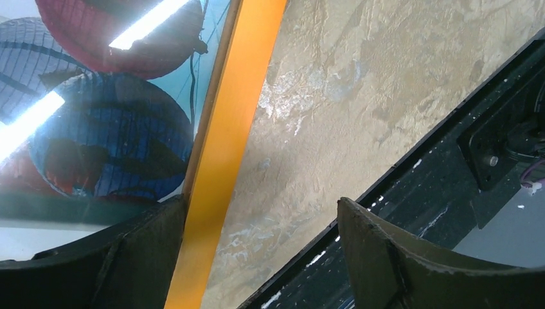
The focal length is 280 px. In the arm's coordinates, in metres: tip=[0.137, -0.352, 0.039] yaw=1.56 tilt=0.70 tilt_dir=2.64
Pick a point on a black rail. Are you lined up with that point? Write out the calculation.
Black rail: at (450, 193)
Where the gripper would land if lowered vertically: (248, 187)
Gap right in the picture ≈ 0.188 m
Gap up in the picture ≈ -0.030 m
Picture right, in the arm's axes = (cos(yaw), sin(yaw)) = (cos(1.56), sin(1.56)) = (0.011, 1.000)
Picture up, in the arm's axes = (-sin(yaw), cos(yaw)) = (-1.000, 0.011)
Move = gap right × picture right + gap up × picture up = 0.188 × (0.011, 1.000) + (-0.030) × (-1.000, 0.011) = (0.032, 0.188) m
Goal = tip + move = (0.137, -0.352) + (0.032, 0.188) = (0.169, -0.164) m
Length of the move = √(0.032² + 0.188²) = 0.191 m
Lined up (within 0.02 m)? 0.191 ≥ 0.02, so no
